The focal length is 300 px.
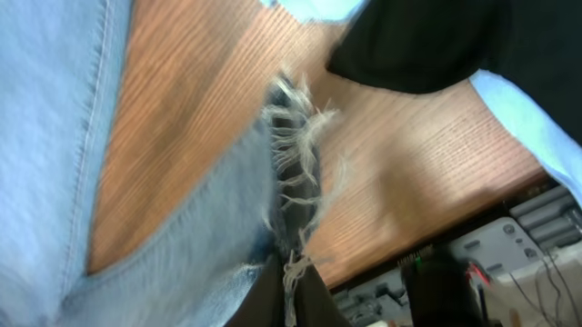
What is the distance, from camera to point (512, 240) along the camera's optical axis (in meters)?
0.285

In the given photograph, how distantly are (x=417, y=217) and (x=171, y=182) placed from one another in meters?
0.290

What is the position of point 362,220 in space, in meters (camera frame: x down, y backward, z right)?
(0.066, -0.335, 0.084)

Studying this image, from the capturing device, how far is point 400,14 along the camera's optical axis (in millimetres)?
210

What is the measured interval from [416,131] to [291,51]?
0.136 m

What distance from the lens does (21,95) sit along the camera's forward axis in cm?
33.9

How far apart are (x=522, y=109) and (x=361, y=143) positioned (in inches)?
5.25

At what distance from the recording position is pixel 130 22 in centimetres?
27.3

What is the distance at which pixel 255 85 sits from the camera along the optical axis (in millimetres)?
281

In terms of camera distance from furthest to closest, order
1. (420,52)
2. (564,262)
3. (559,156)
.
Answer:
(564,262)
(559,156)
(420,52)

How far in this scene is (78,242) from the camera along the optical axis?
45.8 cm

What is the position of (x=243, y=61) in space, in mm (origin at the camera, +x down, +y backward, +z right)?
(-93, -272, -42)

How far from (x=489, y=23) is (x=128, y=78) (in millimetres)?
320

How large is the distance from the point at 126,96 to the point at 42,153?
167mm

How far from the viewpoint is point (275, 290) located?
68mm

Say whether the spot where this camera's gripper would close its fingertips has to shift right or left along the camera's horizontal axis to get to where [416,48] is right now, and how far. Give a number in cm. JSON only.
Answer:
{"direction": "right", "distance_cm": 9.5}

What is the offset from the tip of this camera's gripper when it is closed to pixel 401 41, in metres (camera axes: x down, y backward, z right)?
(-0.125, -0.123, 0.084)

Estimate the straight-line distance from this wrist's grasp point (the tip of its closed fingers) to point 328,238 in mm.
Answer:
275

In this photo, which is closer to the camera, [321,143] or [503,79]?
[503,79]

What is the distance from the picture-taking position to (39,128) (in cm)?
35.7

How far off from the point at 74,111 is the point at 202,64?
0.578ft

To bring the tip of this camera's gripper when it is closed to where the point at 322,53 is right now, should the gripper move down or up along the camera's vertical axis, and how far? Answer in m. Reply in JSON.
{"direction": "up", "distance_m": 0.130}

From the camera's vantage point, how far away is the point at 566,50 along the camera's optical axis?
0.204m

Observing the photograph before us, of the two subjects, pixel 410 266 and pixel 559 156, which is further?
pixel 410 266

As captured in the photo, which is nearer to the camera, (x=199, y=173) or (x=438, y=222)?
(x=438, y=222)

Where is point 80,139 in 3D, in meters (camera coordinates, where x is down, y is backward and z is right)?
(-0.028, -0.354, -0.251)

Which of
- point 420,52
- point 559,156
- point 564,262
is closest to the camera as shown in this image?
point 420,52
